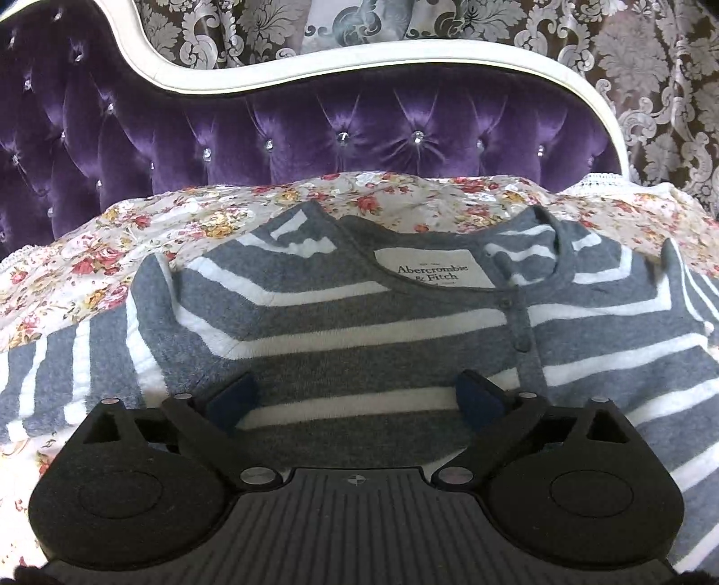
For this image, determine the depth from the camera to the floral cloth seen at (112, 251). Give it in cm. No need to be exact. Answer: I'd say 25 cm.
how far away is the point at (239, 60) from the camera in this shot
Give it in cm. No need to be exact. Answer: I'd estimate 42 cm.
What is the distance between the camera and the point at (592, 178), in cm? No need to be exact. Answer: It's 38 cm away.
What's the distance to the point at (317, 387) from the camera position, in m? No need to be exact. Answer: The point at (317, 387) sits about 0.13 m away.
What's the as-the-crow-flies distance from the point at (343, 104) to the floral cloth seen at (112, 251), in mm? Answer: 315 mm or so.
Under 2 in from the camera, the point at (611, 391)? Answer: nope
